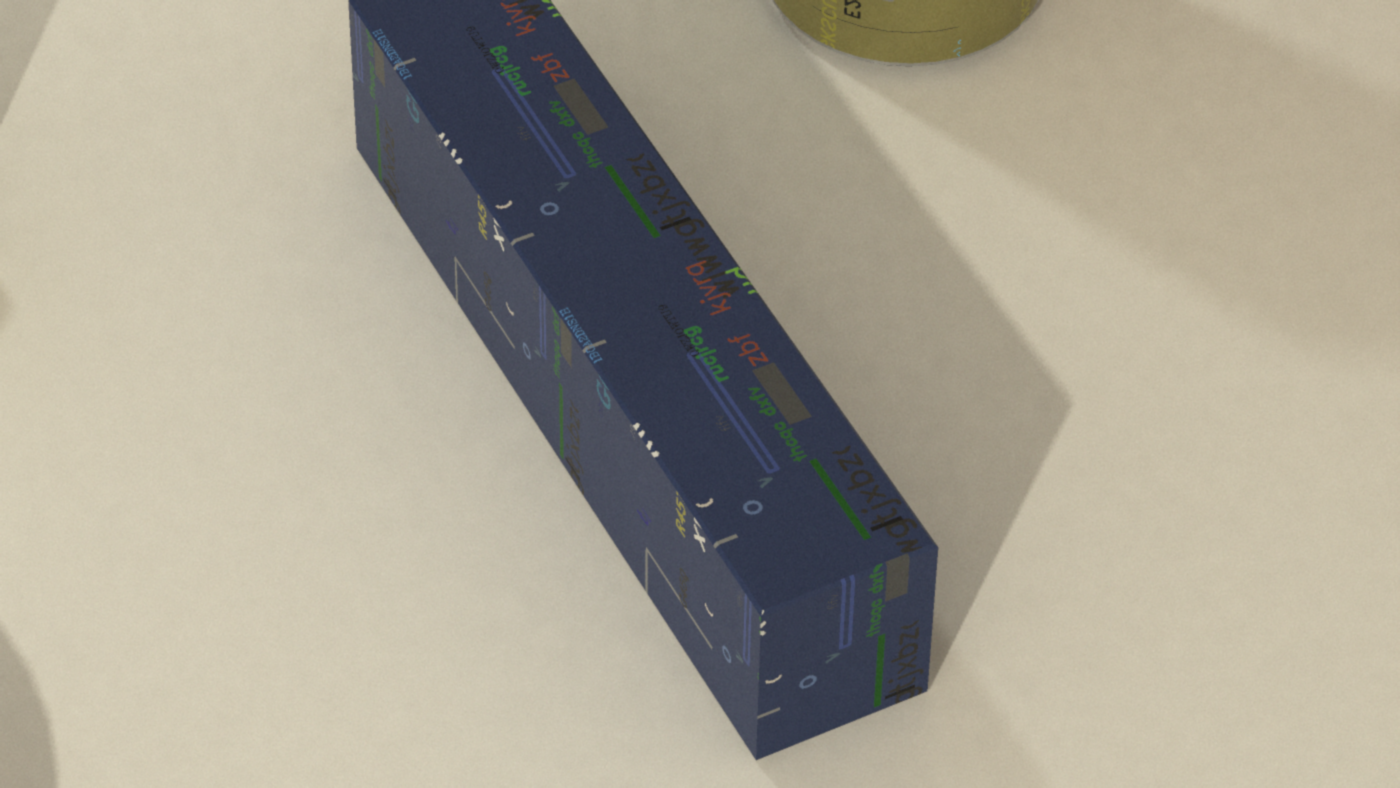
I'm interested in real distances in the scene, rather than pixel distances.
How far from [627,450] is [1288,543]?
0.475 feet

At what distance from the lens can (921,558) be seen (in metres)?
0.972

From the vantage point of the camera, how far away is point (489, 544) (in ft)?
3.388

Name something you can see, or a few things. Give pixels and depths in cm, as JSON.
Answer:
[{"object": "box", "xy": [648, 364], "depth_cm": 100.3}]

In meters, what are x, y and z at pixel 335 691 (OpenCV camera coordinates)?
(-0.075, 0.061, 1.006)

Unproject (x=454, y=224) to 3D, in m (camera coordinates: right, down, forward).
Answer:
(-0.053, -0.037, 1.059)

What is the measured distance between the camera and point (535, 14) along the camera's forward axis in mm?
1071

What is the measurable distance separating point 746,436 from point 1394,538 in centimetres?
14.7

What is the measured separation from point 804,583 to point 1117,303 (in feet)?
0.486

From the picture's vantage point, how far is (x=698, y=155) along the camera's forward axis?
1110 mm

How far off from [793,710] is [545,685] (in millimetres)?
54

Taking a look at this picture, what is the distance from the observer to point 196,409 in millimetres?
1057

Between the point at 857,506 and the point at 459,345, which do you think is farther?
the point at 459,345

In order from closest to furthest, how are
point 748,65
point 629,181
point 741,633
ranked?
point 741,633 → point 629,181 → point 748,65

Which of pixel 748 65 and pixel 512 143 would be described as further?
pixel 748 65

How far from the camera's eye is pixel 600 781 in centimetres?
99.1

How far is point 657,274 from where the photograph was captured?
102.0cm

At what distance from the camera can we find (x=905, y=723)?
1.002 meters
